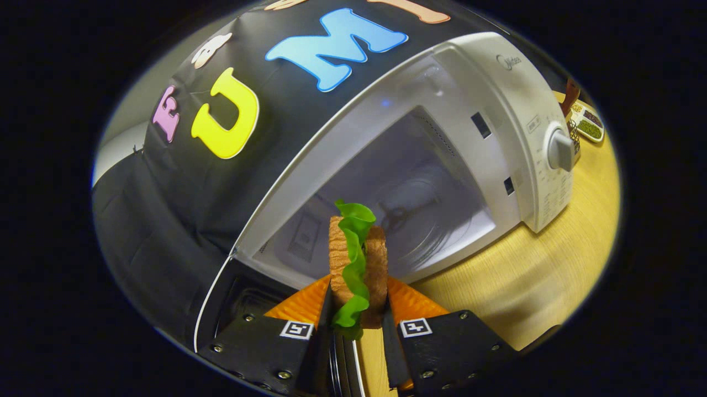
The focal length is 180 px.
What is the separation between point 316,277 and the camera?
239 millimetres

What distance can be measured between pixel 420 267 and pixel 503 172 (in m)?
0.16

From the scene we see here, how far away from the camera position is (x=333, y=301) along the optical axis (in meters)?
0.10

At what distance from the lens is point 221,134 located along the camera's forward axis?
421mm

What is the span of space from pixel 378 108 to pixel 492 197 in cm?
14.0

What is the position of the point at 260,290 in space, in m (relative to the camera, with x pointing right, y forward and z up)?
(-0.120, 0.173, -0.127)

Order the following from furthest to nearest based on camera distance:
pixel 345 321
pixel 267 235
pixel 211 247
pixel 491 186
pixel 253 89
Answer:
pixel 211 247, pixel 253 89, pixel 267 235, pixel 491 186, pixel 345 321

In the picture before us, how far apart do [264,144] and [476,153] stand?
1.701 ft

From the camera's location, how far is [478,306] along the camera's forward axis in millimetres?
137

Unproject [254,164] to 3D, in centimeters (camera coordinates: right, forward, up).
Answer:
(-32.1, 48.3, 13.5)

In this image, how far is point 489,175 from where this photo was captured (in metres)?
0.12

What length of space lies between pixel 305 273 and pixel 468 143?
0.26 metres

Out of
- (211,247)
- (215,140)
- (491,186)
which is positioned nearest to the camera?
(491,186)

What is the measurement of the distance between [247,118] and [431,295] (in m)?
0.64

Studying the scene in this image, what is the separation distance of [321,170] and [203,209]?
801 mm

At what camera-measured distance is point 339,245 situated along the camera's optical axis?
0.386 feet

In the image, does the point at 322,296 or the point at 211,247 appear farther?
the point at 211,247

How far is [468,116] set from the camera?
0.291ft

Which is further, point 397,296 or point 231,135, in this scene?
point 231,135

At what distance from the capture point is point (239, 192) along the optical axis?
0.54 meters

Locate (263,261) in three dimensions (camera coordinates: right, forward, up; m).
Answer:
(-0.121, 0.196, -0.087)

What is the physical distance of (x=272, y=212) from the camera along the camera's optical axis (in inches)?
5.36

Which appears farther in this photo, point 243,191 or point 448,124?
point 243,191
